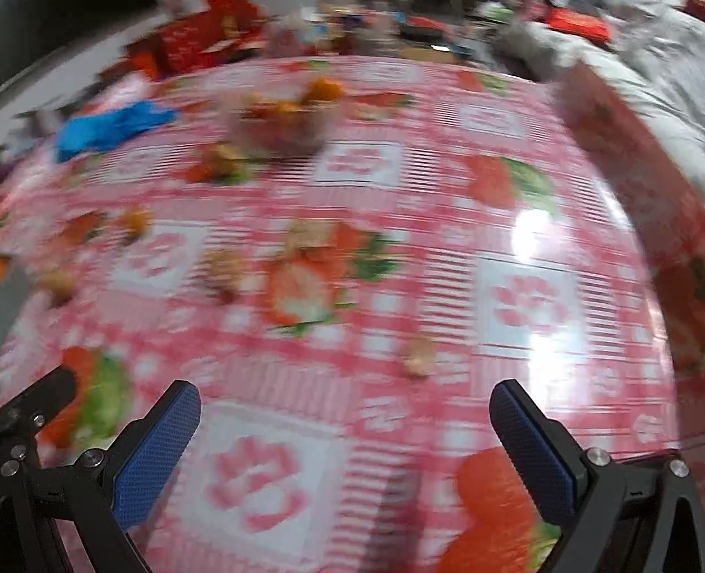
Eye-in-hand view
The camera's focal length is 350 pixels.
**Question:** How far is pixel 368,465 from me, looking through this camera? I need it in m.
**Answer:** roughly 0.140 m

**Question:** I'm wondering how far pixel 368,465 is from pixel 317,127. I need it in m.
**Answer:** roughly 0.253 m

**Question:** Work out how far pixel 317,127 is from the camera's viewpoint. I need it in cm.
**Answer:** roughly 26.8 cm

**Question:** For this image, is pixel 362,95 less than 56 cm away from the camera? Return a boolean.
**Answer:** true

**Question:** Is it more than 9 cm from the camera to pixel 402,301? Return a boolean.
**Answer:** true

